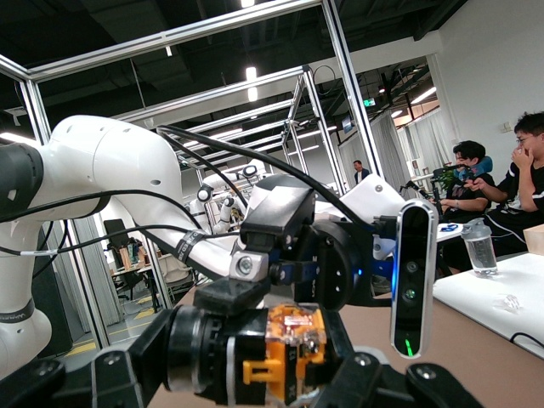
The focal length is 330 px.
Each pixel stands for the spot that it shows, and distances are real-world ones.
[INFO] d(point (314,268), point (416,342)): 87 millimetres
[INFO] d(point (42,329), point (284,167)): 641 millimetres
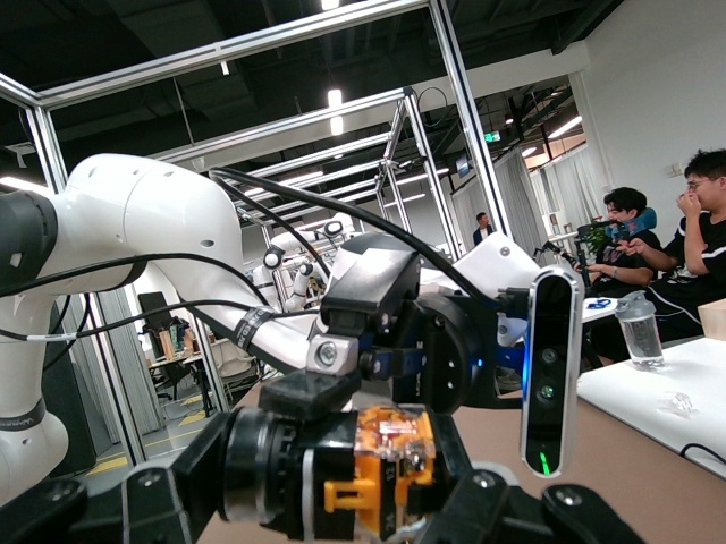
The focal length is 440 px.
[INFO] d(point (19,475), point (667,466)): 979 millimetres
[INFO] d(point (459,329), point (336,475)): 147 millimetres
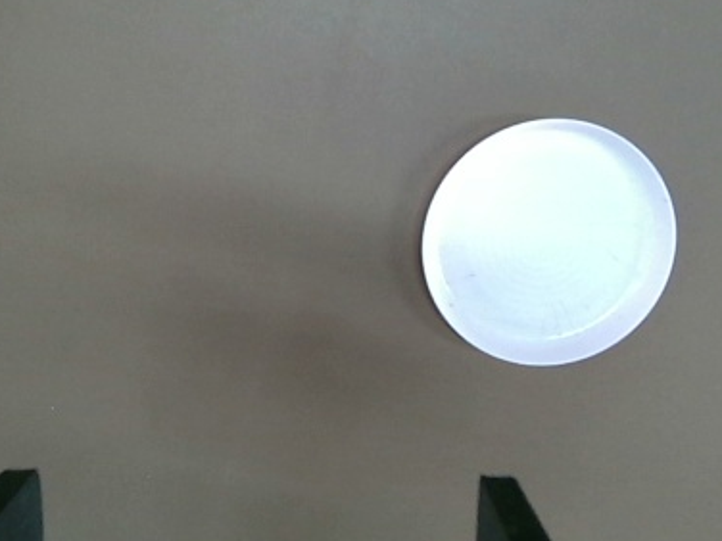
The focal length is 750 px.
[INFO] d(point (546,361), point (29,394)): 405 millimetres
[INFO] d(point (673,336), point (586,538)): 183 millimetres
